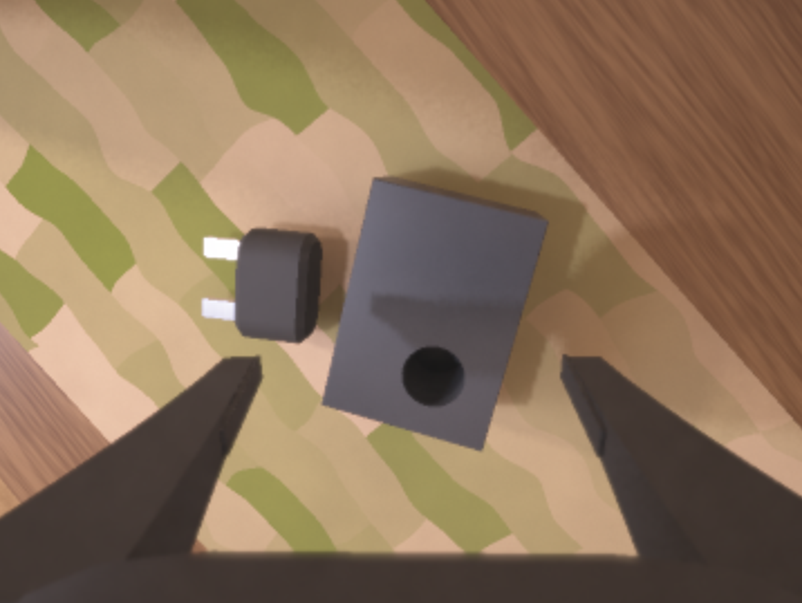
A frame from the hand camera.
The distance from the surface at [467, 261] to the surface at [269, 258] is 7 centimetres.
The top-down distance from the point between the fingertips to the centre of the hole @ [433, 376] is 2 centimetres.
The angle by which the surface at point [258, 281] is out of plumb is 90°.
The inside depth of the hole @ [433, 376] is 3 centimetres.
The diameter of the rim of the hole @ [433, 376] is 2 centimetres.
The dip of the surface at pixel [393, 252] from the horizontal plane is 0°.
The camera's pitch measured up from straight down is 15°.
